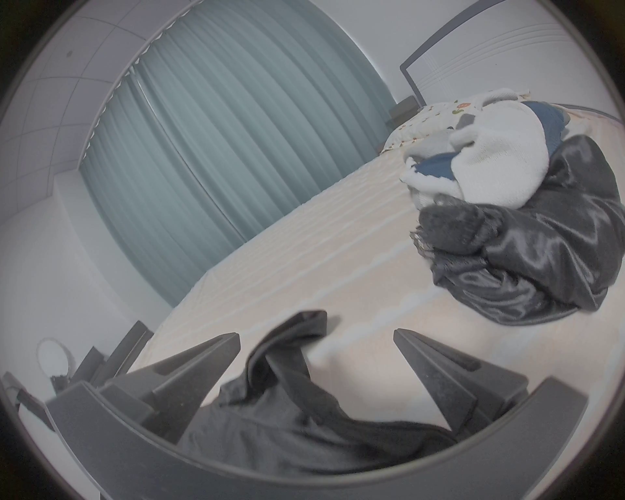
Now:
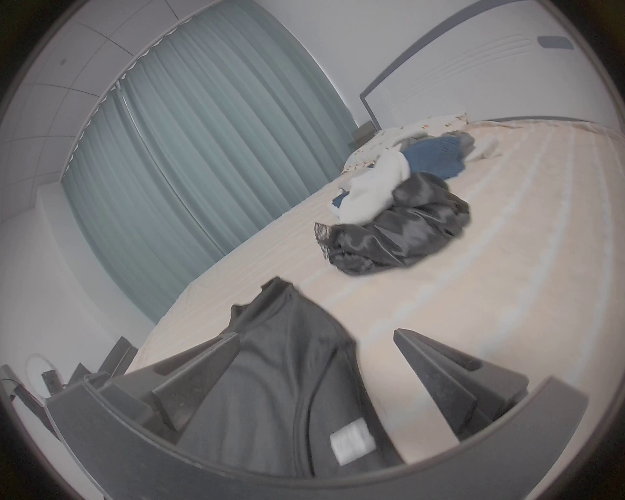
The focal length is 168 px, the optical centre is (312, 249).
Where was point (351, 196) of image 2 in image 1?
[474, 154]
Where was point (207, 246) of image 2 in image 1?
[227, 232]
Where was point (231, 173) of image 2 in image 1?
[254, 152]
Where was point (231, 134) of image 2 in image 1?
[254, 109]
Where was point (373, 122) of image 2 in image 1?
[416, 97]
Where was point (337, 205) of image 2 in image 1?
[433, 173]
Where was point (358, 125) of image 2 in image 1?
[397, 101]
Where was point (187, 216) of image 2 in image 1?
[206, 199]
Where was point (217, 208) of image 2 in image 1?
[239, 190]
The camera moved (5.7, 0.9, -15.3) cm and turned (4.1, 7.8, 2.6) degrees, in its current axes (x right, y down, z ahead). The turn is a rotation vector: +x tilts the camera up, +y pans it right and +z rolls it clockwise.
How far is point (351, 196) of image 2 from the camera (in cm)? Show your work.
In image 1: (474, 154)
Lens distortion: too large to triangulate
Estimated depth: about 27.9 cm
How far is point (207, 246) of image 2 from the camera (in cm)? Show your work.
In image 1: (227, 232)
Lens distortion: too large to triangulate
Estimated depth: about 141.6 cm
